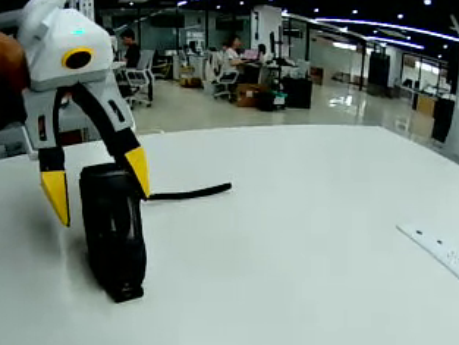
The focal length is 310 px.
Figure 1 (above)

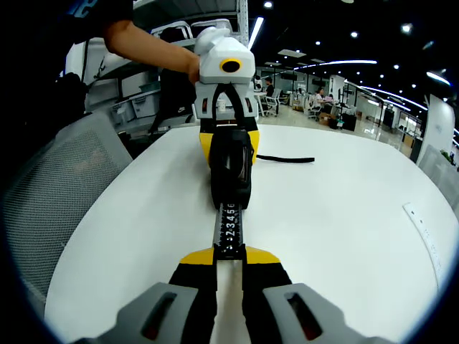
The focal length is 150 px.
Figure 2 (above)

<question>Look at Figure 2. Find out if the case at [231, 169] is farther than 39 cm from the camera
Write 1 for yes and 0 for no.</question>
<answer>0</answer>
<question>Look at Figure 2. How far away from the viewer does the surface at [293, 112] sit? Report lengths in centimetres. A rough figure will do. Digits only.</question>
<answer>480</answer>
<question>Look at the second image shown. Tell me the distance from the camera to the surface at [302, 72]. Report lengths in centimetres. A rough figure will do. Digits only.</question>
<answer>458</answer>
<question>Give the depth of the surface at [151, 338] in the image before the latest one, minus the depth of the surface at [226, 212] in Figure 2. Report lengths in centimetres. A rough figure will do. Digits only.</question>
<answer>3</answer>
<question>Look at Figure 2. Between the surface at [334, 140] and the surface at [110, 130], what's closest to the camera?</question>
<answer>surface at [110, 130]</answer>
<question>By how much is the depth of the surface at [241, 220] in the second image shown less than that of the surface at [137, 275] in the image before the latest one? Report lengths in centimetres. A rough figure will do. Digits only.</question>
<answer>7</answer>
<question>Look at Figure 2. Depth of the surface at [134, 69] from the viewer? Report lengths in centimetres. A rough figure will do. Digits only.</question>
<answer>105</answer>
